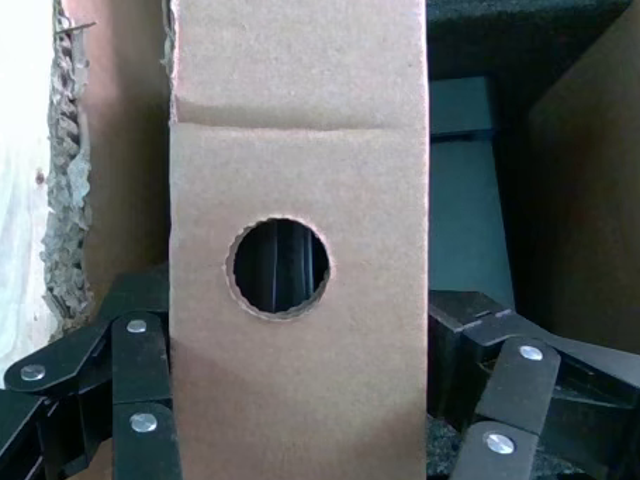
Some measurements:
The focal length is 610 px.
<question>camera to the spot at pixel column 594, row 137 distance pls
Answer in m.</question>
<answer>0.423 metres</answer>
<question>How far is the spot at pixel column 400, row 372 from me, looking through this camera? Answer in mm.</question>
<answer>132 millimetres</answer>
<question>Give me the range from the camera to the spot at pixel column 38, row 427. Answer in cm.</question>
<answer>9.9 centimetres</answer>
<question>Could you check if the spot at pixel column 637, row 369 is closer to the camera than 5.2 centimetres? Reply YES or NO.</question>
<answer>NO</answer>
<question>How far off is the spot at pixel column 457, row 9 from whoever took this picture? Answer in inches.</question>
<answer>14.5 inches</answer>
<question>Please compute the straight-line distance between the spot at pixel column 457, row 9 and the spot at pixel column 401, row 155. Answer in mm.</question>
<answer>276 millimetres</answer>
